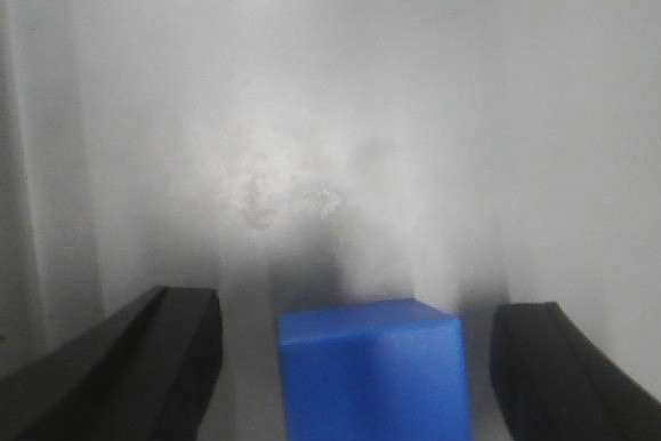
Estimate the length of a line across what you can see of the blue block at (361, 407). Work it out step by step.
Real size ≈ 3.6 cm
Edge pixels: (285, 414), (467, 398)
Size in the image = √((467 - 285)² + (414 - 398)²) = 183 px
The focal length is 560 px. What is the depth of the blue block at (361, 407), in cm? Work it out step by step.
Distance = focal length · real size / size in the image = 560 · 3.6 / 183 = 11.0 cm
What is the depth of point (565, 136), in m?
0.155
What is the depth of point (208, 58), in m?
0.146
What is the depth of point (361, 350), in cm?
10.9
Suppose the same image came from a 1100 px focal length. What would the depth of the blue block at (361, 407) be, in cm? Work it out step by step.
Distance = focal length · real size / size in the image = 1100 · 3.6 / 183 = 21.6 cm
